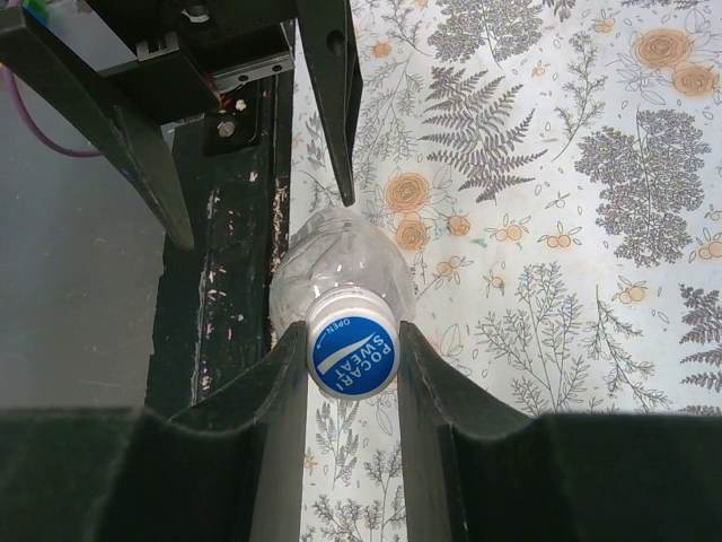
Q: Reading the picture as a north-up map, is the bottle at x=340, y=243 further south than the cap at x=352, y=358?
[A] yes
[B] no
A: [B]
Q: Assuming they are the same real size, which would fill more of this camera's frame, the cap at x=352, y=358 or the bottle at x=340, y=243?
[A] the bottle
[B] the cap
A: [B]
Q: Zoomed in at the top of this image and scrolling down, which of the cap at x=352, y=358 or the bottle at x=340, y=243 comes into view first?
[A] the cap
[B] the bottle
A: [B]
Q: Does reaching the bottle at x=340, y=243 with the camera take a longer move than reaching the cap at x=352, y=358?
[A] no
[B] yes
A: [B]
